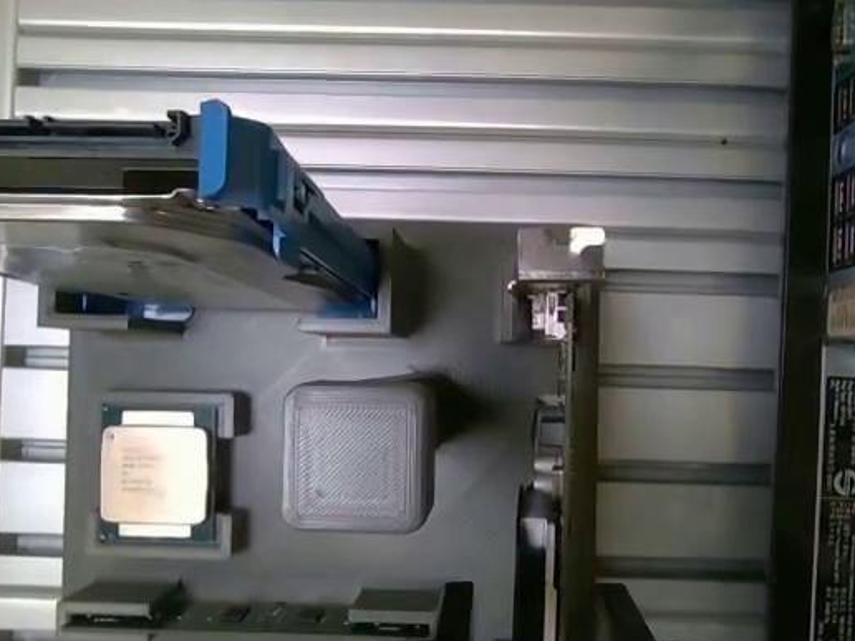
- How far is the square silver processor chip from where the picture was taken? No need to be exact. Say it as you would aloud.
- twenty-five centimetres
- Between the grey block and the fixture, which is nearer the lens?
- the grey block
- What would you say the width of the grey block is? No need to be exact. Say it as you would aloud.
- three centimetres
